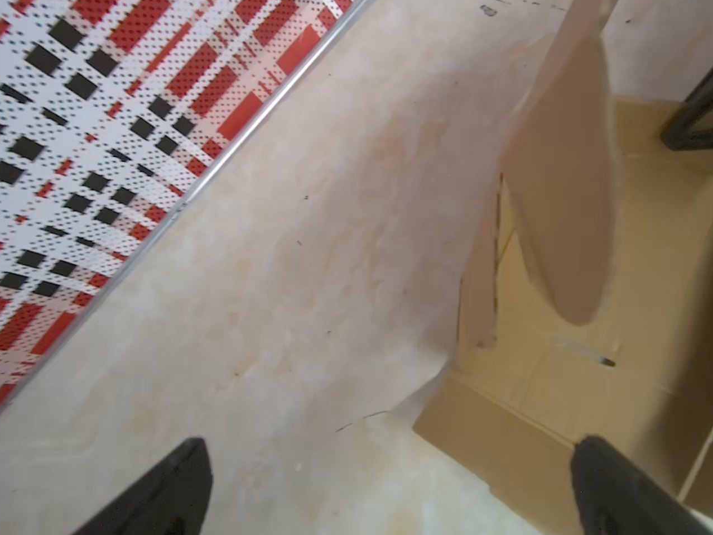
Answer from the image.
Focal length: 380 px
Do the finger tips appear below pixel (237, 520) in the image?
No.
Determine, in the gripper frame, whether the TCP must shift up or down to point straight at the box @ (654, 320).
Down.
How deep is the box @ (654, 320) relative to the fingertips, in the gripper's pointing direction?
About 0.135 m.
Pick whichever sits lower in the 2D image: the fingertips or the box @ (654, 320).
The fingertips.
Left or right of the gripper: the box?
Right.
